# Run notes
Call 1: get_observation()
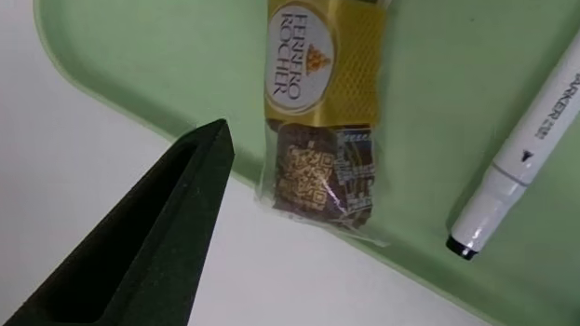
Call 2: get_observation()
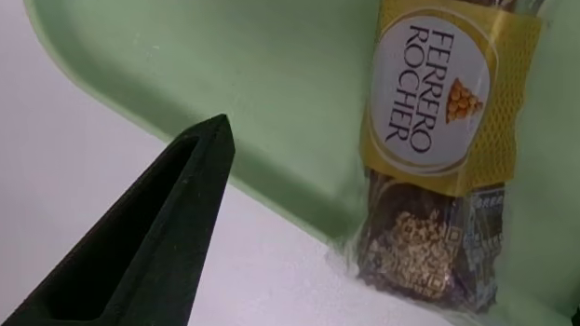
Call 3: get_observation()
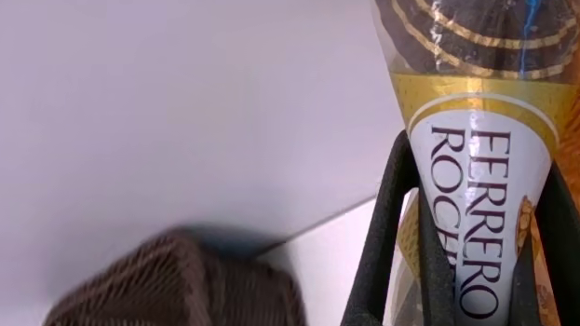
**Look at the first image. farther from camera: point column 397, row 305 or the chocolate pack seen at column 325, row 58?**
Point column 397, row 305

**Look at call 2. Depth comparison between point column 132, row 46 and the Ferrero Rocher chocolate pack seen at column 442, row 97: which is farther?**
Point column 132, row 46

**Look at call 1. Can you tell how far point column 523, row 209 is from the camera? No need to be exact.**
22 centimetres

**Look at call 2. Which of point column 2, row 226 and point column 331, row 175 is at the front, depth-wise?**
Point column 331, row 175

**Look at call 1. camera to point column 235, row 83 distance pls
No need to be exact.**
25 centimetres

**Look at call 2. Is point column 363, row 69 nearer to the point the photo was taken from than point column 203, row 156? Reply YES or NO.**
NO

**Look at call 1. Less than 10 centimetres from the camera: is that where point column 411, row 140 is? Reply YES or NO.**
NO

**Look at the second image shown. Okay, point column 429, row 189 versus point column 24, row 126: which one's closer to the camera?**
Point column 429, row 189

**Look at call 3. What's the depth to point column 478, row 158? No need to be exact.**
8 centimetres

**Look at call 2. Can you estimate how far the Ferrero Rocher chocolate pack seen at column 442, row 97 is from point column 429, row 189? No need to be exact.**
2 centimetres

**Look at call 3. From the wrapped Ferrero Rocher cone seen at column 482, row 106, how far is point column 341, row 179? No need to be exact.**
32 centimetres

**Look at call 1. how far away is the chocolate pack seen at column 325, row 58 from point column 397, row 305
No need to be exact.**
11 centimetres

